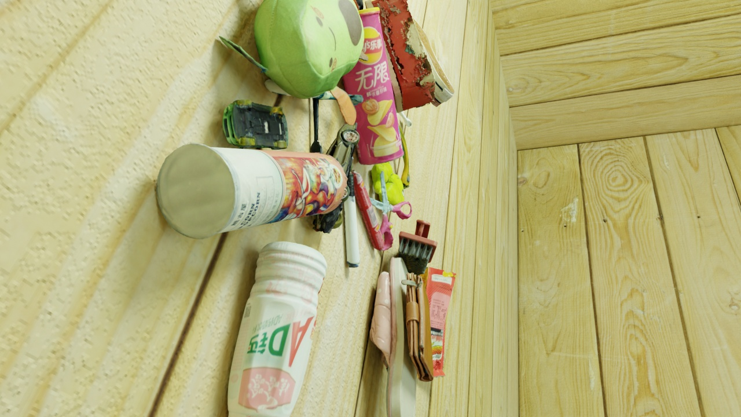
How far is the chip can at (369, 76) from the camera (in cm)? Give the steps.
Edges: (360, 9), (386, 162)
Actual size across the view ≈ 22.2 cm
Apparent size = √((386 − 360)² + (162 − 9)²) = 155 px
Focal length ≈ 530 px
Depth = focal length × actual size / apparent size = 530 × 22.2 / 155 = 75.9 cm
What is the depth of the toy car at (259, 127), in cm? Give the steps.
Edges: (222, 124), (287, 124)
Actual size across the view ≈ 6.2 cm
Apparent size = 287 − 222 = 65 px
Depth = focal length × actual size / apparent size = 530 × 6.2 / 65 = 50.6 cm
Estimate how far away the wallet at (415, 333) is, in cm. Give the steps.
Edges: (412, 273), (423, 381)
Actual size across the view ≈ 16.0 cm
Apparent size = √((423 − 412)² + (381 − 273)²) = 109 px
Depth = focal length × actual size / apparent size = 530 × 16.0 / 109 = 77.8 cm
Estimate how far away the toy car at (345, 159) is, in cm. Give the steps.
Edges: (349, 124), (326, 233)
Actual size across the view ≈ 13.7 cm
Apparent size = √((349 − 326)² + (233 − 124)²) = 111 px
Depth = focal length × actual size / apparent size = 530 × 13.7 / 111 = 65.4 cm
